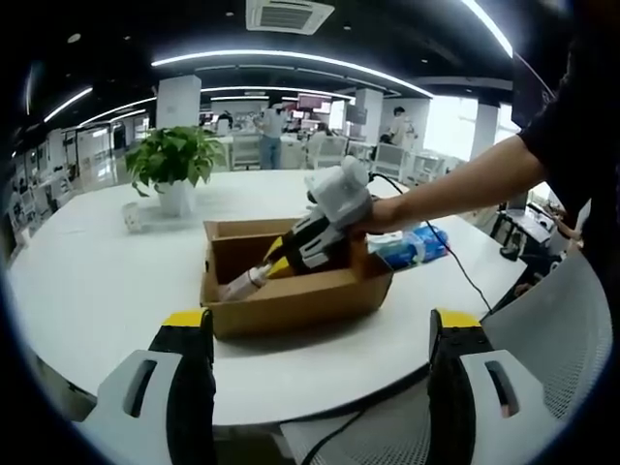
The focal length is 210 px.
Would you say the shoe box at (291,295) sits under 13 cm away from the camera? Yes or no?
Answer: no
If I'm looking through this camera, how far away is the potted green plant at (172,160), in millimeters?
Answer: 472
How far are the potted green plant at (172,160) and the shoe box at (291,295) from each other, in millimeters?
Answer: 532
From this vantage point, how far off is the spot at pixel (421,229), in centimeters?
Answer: 53.8
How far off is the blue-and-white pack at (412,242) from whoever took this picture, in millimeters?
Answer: 465
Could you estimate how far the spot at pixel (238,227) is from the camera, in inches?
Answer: 19.6
